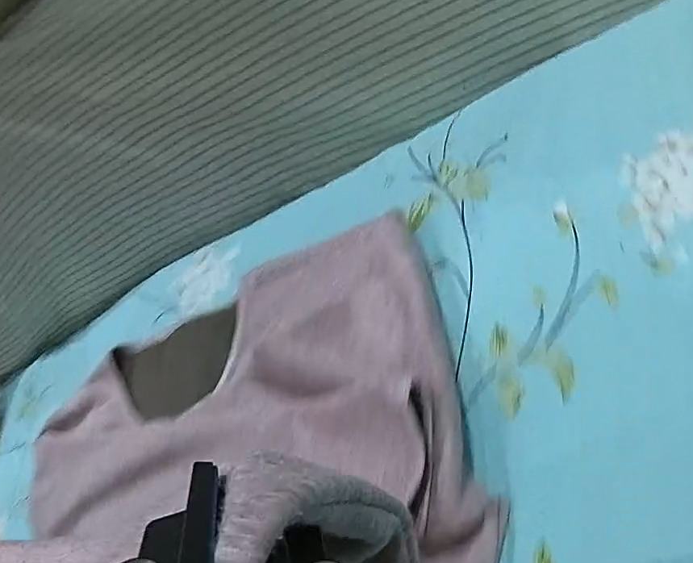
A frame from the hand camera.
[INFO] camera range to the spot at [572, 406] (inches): 8.2
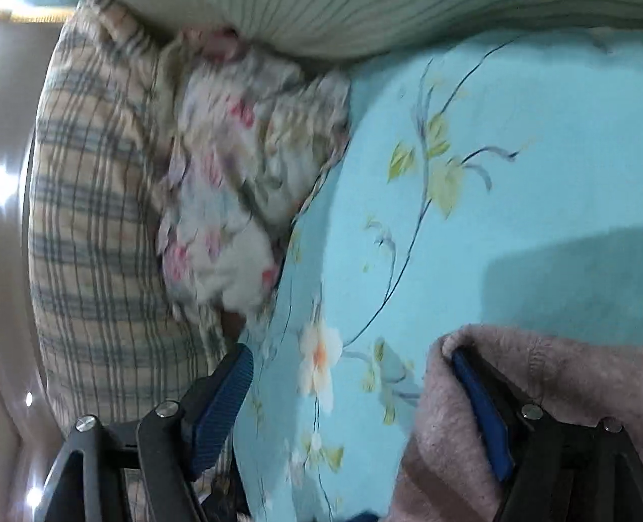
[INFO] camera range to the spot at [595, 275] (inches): 2.7
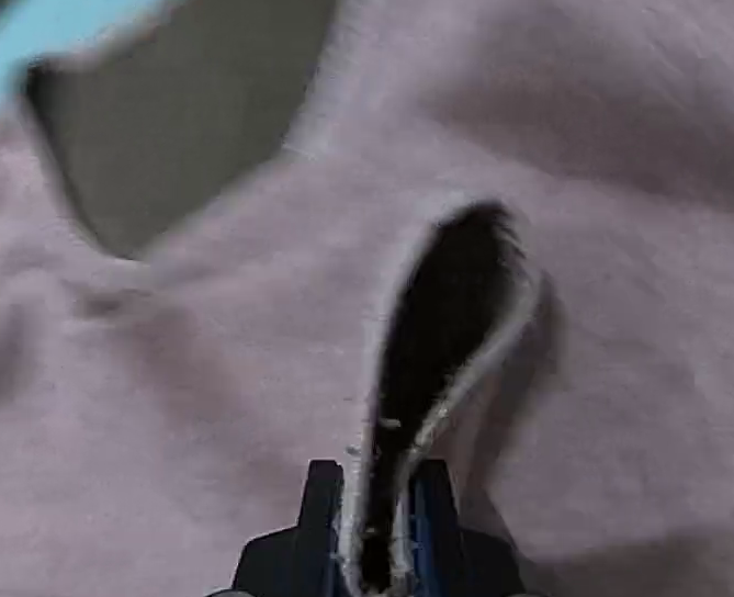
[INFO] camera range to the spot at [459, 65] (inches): 5.9
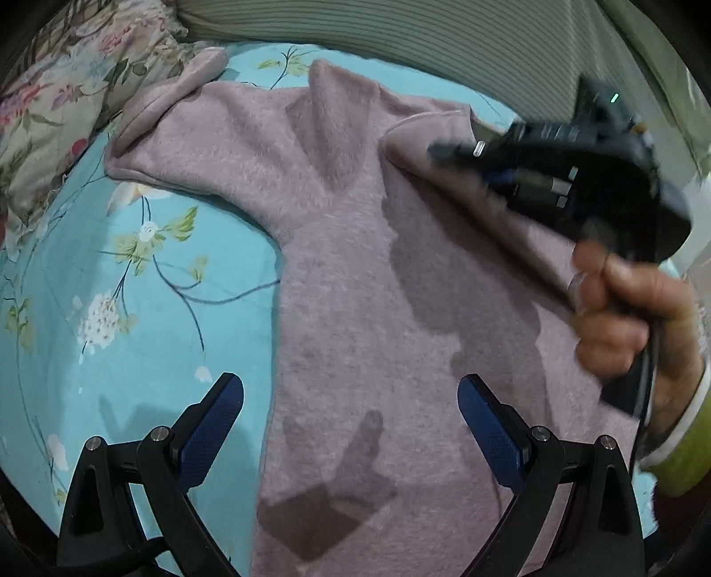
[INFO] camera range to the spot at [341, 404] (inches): 6.2
